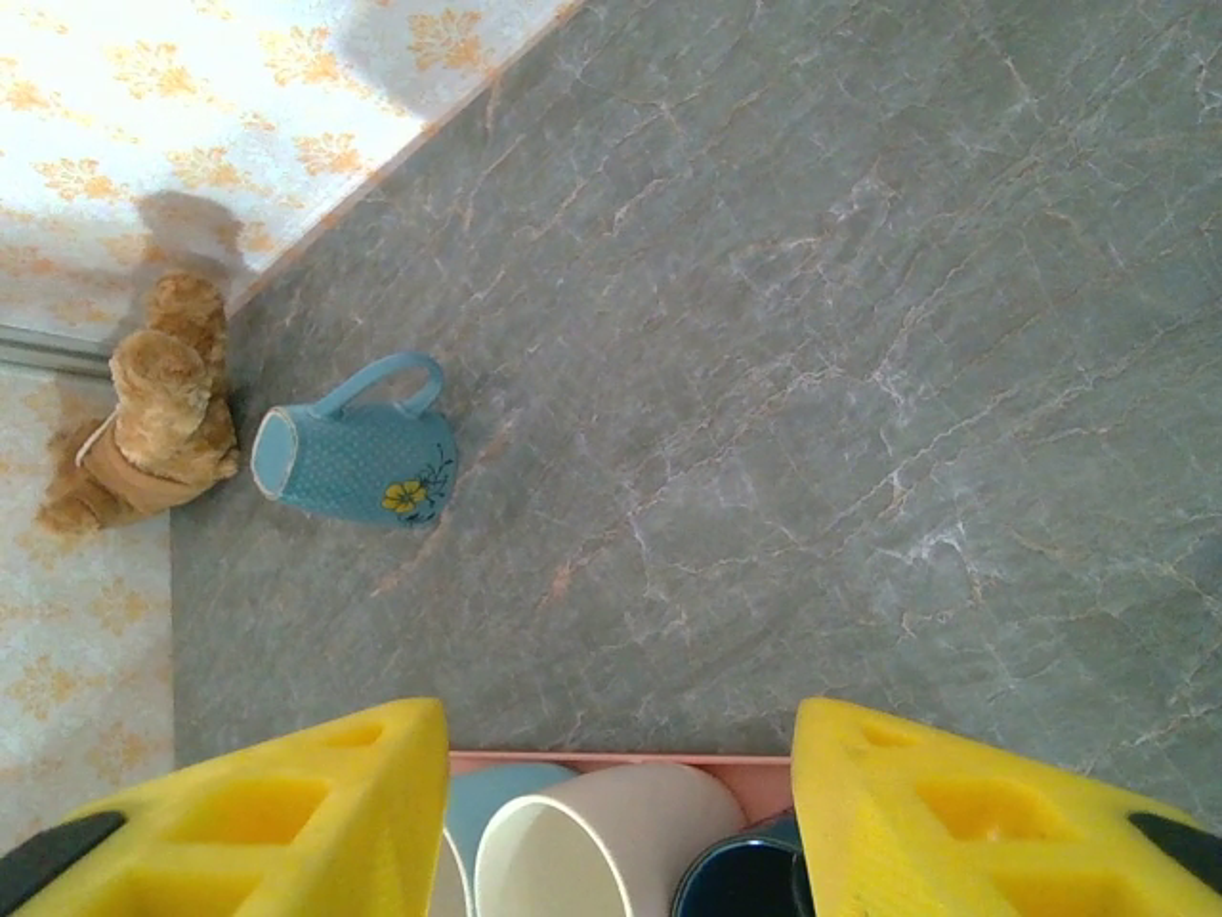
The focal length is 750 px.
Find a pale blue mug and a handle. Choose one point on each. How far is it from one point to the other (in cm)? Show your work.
Pale blue mug: pixel (375, 463), depth ≈ 44.9 cm
Handle: pixel (329, 405), depth ≈ 43.8 cm
Offset across the image ≈ 4.1 cm
Depth offset = 44.9 − 43.8 = 1.1 cm
Total distance = √(offset across the image² + depth offset²) = √(4.1² + 1.1²) = 4.2 cm
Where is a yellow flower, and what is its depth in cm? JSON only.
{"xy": [405, 495], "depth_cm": 46.7}
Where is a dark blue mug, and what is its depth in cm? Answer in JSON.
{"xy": [753, 874], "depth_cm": 28.2}
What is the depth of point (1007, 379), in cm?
28.7
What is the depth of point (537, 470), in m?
0.443
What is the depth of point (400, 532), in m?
0.524
